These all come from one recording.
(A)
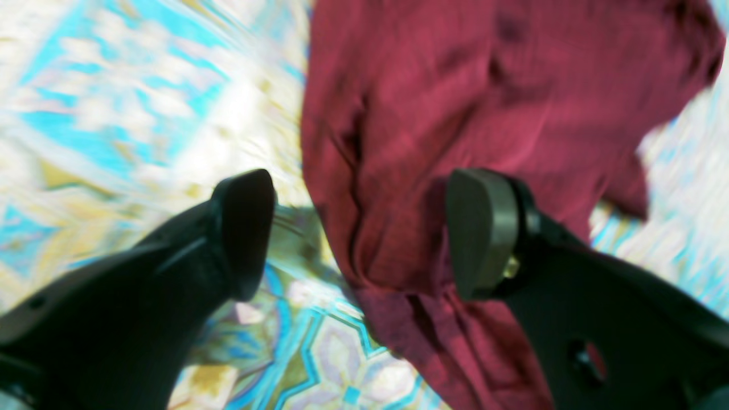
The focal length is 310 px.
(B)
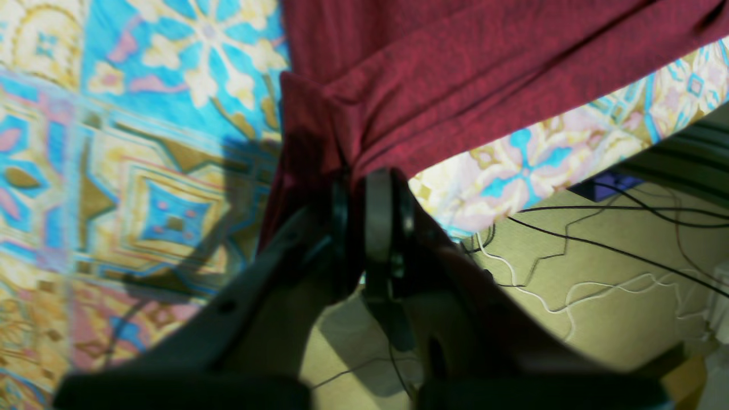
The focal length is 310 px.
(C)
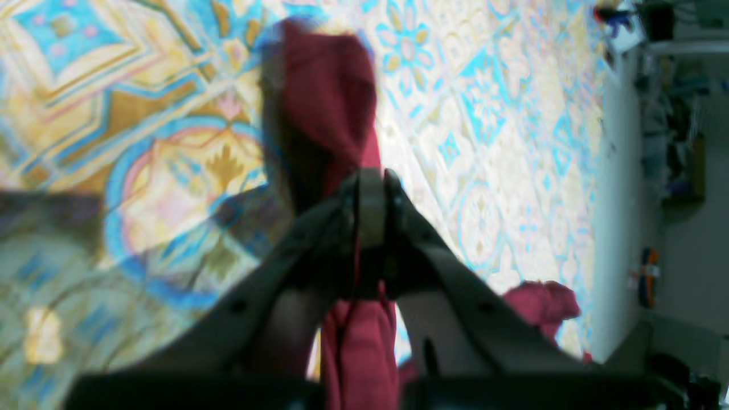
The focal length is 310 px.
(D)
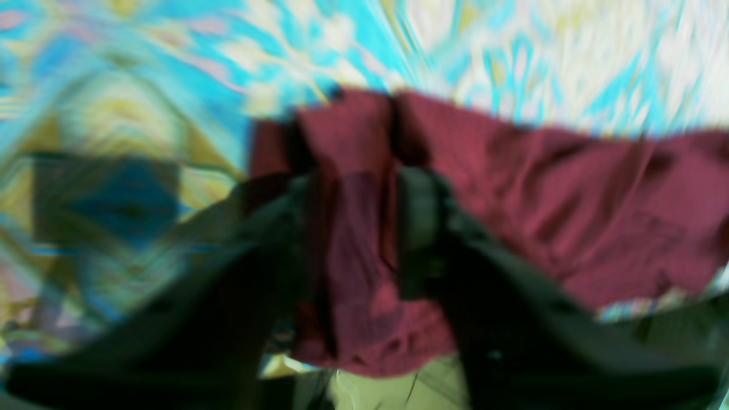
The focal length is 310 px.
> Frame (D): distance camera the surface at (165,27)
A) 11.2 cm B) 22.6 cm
A)
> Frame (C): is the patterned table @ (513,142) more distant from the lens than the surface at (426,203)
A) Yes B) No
A)
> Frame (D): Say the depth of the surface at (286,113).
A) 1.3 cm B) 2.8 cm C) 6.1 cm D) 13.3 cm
D)
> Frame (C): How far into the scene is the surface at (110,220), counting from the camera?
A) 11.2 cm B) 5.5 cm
A)
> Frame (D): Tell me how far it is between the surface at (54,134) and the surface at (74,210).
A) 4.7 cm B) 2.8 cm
B)
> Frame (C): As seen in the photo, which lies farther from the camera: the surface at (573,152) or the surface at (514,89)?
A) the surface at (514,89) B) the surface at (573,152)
B)
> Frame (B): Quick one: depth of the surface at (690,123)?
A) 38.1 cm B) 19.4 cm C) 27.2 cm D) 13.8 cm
B)
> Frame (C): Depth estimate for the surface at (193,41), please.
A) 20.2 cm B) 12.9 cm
B)
